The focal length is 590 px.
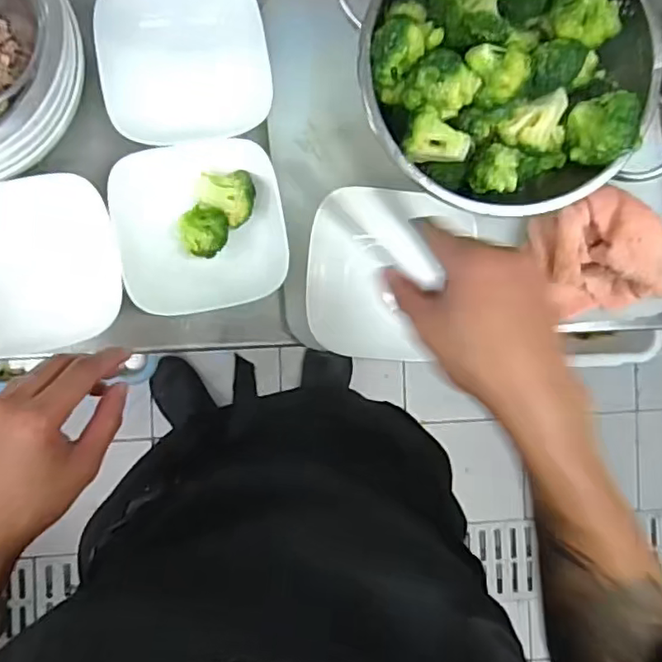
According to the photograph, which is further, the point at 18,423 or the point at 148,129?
the point at 148,129

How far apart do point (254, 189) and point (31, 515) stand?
322 millimetres

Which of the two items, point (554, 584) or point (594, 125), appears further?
point (594, 125)

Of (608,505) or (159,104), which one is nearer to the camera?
(608,505)

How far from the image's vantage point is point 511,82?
43.9cm

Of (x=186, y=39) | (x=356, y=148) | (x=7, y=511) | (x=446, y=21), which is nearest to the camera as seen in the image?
(x=7, y=511)

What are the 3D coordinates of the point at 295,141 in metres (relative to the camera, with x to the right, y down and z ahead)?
(-0.035, -0.181, 0.552)

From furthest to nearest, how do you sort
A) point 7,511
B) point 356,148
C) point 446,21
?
point 356,148
point 446,21
point 7,511

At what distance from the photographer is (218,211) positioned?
53.4 centimetres

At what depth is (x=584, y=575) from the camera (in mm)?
339

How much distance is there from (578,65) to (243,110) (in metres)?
0.28

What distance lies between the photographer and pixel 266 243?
54.5 centimetres

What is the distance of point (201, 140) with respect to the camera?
1.737ft

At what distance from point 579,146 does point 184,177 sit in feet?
1.12

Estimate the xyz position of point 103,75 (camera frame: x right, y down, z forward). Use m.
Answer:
(-0.204, -0.229, 0.509)

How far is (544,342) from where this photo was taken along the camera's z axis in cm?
32.7

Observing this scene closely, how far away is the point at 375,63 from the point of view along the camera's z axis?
0.46 metres

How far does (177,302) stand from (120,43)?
23.3 cm

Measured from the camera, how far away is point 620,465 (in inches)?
64.43

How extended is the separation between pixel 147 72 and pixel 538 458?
0.44 m

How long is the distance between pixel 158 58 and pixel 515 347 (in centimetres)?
39.7

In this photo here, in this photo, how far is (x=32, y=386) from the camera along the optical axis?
0.36 meters

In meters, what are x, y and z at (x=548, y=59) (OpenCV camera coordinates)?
(0.166, -0.210, 0.452)
